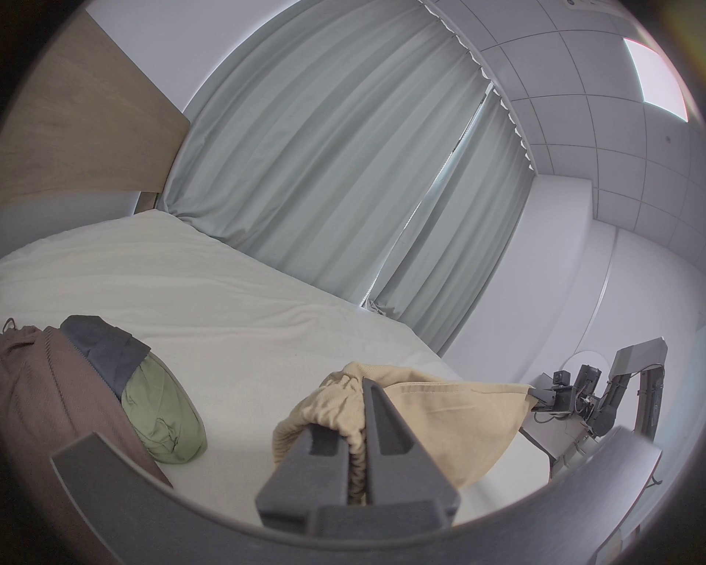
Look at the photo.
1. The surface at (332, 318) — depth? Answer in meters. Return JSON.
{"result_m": 0.87}
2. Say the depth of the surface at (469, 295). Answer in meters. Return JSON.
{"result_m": 1.85}
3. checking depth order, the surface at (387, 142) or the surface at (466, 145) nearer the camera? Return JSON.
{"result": "surface at (387, 142)"}
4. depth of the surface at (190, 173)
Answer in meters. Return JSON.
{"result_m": 0.69}
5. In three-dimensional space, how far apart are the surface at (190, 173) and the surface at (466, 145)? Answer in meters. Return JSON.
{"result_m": 1.95}
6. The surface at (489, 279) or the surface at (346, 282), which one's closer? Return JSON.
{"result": "surface at (346, 282)"}
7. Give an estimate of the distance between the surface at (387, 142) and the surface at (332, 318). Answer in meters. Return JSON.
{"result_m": 1.09}
